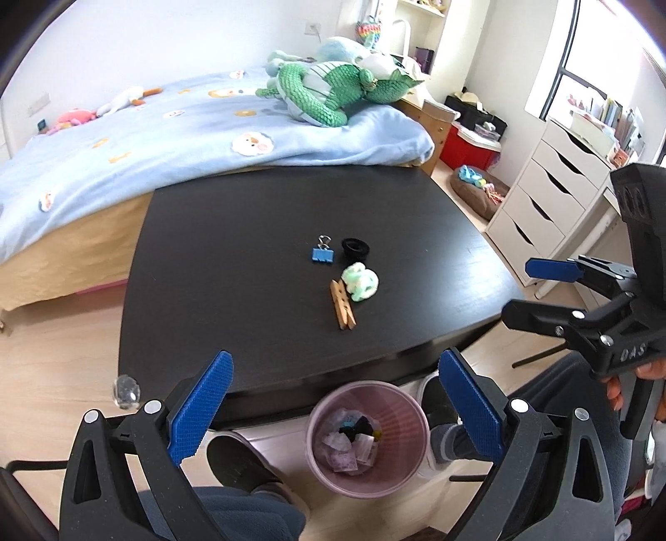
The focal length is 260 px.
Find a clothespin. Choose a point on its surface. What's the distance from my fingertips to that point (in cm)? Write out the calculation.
Where the fingertips would meet: at (335, 349), depth ≈ 13.1 cm
Clothespin: at (341, 301), depth ≈ 28.0 cm
Ahead = object depth − fingertip depth = 28.0 − 13.1 = 14.9 cm
Right of the fingertips ≈ 0.6 cm
Down from the fingertips ≈ -1.4 cm
Distance = √(ahead² + right² + down²) = √(14.9² + 0.6² + (-1.4)²) = 15.0 cm
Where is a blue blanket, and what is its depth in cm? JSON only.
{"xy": [209, 125], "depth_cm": 52.5}
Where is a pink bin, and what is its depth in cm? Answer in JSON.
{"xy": [406, 433], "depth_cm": 42.5}
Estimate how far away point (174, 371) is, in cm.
21.3
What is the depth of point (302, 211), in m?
0.384
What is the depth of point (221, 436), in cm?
45.0
